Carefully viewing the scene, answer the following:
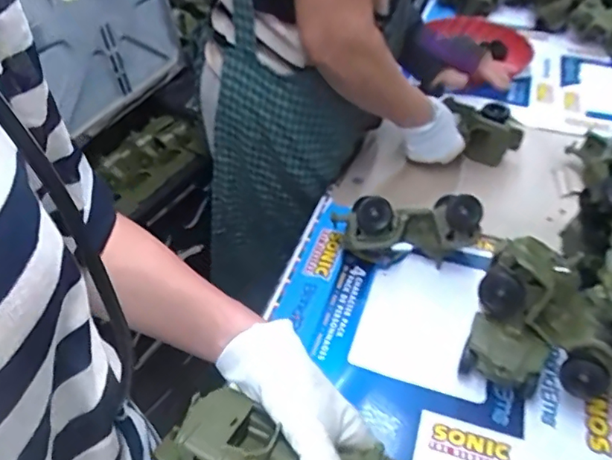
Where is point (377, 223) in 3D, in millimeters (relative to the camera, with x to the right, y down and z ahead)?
(88, -8, 654)

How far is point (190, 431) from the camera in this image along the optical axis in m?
0.35

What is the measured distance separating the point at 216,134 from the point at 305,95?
15.3 centimetres

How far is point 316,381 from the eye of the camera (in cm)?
38.5

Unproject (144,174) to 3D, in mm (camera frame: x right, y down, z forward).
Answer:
(-284, -98, 937)

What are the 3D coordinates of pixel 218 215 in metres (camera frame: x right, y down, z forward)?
(-0.142, -0.023, 0.866)

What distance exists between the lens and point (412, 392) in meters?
0.58

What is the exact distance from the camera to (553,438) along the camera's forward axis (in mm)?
543

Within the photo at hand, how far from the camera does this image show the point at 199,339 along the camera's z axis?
0.41 meters

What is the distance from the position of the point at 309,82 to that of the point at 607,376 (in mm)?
470

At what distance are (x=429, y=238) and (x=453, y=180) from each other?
0.740 feet

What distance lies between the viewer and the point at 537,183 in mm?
829

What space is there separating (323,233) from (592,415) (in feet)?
1.26

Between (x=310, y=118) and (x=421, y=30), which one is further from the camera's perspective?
(x=421, y=30)

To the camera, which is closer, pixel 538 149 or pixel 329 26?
pixel 329 26

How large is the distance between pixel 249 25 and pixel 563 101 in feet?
2.17

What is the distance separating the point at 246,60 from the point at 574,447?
1.888 ft

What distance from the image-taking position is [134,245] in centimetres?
42.2

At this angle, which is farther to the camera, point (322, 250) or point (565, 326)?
point (322, 250)

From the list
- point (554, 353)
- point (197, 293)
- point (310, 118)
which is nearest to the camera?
point (197, 293)

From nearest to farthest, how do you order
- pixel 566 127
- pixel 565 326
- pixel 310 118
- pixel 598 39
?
pixel 565 326
pixel 310 118
pixel 566 127
pixel 598 39

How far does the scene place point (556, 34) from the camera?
3.965 feet

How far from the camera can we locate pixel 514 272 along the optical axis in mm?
533
